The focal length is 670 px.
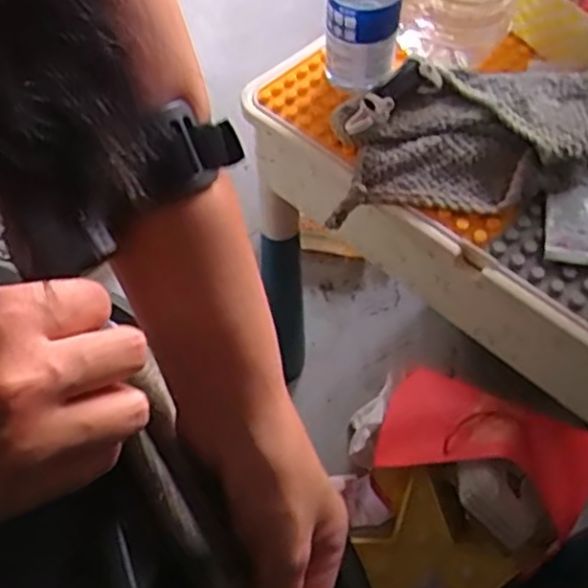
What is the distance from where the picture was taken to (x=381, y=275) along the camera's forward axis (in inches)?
41.06

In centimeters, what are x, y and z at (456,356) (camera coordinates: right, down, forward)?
(22.5, 8.6, 94.0)

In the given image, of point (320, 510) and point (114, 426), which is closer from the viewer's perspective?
point (114, 426)

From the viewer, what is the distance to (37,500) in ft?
0.769

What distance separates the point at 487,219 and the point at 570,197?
2.57 inches

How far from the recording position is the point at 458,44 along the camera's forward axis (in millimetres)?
588

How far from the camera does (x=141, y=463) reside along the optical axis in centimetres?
28.2

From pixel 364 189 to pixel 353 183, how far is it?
0.012 meters

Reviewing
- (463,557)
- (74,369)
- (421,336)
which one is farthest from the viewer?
(421,336)

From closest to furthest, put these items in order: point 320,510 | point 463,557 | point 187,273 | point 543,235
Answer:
point 187,273
point 320,510
point 543,235
point 463,557

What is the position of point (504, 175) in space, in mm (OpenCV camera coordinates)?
(159, -90, 510)

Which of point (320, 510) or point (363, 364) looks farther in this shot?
point (363, 364)

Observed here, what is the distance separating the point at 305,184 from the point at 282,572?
38.3 centimetres

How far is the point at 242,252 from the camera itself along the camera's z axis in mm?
287

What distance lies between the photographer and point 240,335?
28.6 cm

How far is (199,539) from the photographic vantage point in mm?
288

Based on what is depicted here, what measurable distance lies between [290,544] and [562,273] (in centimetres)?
30.4

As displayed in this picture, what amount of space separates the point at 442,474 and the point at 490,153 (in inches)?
15.71

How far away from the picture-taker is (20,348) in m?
0.216

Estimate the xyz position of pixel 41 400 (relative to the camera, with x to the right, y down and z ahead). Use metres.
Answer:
(-0.082, 0.035, 0.218)

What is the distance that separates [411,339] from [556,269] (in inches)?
20.10

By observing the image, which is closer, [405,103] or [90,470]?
[90,470]

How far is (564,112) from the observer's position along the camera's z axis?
0.506m
